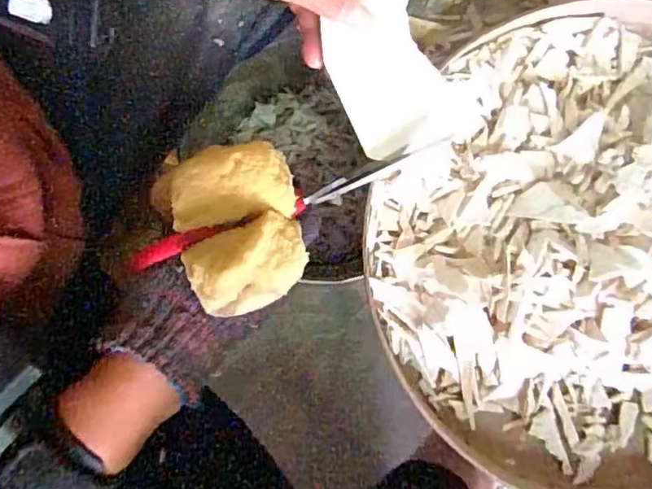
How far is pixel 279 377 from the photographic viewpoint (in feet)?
2.824

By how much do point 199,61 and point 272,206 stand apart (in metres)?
0.219

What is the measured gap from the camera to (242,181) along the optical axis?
0.262 meters

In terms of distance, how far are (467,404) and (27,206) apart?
28.6 centimetres

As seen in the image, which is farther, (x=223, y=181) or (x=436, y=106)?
(x=436, y=106)

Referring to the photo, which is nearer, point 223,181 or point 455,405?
point 223,181

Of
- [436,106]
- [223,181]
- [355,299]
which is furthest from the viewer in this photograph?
[355,299]

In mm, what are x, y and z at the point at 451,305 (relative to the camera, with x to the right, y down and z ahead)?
(76, 34, 350)

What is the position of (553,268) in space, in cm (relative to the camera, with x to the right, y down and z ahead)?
(13.9, 1.2, 35.3)

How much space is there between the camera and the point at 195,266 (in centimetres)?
25.7

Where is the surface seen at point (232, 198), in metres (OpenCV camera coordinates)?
(-0.045, -0.023, 0.266)

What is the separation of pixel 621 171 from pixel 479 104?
0.093 m

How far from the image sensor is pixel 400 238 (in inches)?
14.33

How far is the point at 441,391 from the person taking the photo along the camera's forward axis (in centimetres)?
37.7

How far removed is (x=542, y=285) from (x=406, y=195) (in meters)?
0.099

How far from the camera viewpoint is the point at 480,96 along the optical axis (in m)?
0.356

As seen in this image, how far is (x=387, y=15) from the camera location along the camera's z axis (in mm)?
299

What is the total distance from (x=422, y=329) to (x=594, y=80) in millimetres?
195

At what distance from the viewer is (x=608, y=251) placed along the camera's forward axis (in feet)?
1.115

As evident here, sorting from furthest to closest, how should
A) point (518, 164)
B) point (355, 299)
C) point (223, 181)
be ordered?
point (355, 299) → point (518, 164) → point (223, 181)

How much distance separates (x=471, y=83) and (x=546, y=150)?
0.208 ft

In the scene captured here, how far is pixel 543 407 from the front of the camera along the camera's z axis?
37.8 centimetres
